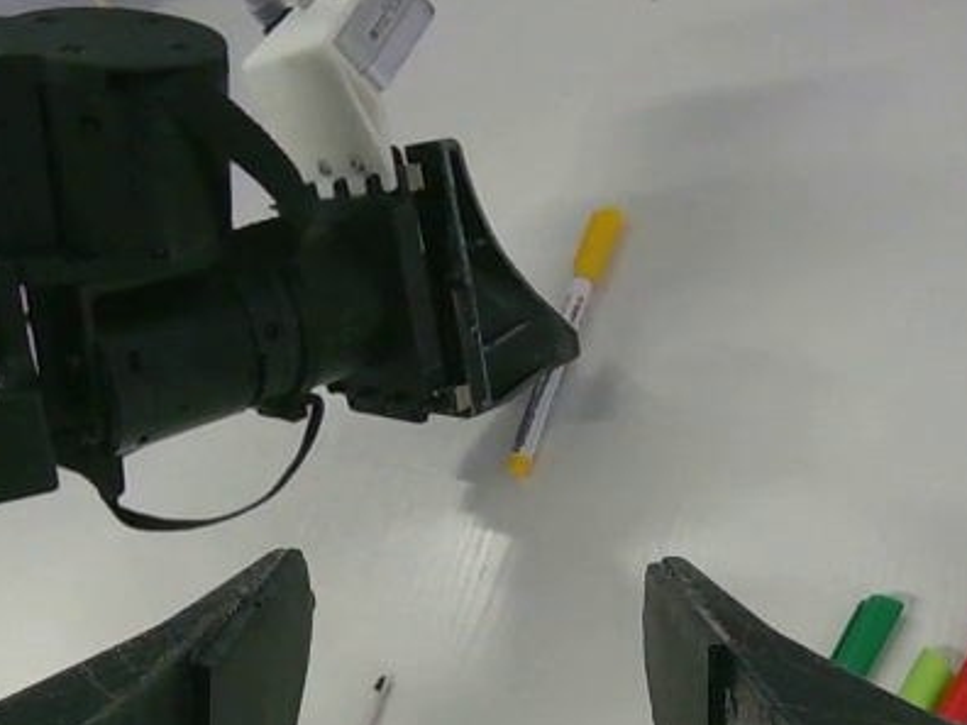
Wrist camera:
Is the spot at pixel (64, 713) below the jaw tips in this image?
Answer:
Yes.
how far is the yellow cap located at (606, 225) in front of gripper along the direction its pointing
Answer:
The yellow cap located at (606, 225) is 29.7 cm ahead.
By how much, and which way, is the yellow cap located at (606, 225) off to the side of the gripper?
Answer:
From here, 4.7 cm right.
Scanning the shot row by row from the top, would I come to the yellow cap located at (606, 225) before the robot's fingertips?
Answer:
Yes.
